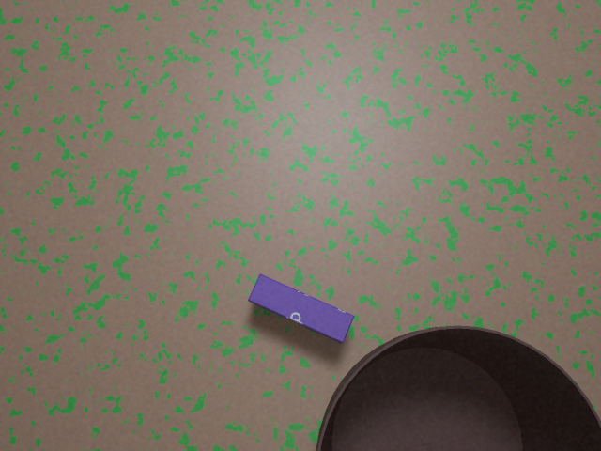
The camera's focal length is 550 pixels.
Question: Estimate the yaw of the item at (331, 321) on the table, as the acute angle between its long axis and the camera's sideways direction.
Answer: 24 degrees.

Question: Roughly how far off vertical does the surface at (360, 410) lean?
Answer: 90 degrees.

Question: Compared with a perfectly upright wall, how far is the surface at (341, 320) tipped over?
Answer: 90 degrees.

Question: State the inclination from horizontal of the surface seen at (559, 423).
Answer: 83 degrees.

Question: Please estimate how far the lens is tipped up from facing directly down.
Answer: 11 degrees.

